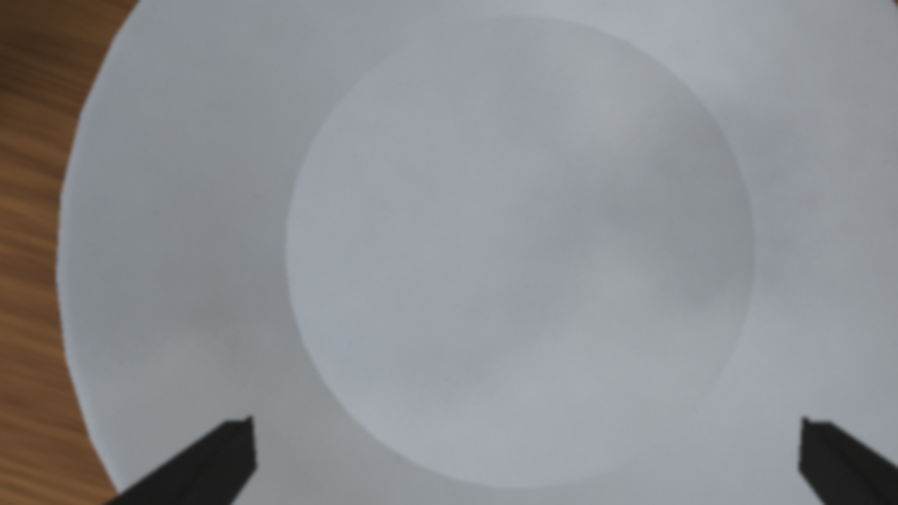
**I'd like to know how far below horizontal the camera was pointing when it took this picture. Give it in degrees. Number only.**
88

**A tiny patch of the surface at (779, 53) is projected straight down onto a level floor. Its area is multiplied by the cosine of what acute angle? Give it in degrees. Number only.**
26

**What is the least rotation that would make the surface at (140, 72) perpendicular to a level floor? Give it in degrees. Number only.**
64

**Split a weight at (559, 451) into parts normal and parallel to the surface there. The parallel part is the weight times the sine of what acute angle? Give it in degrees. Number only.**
0

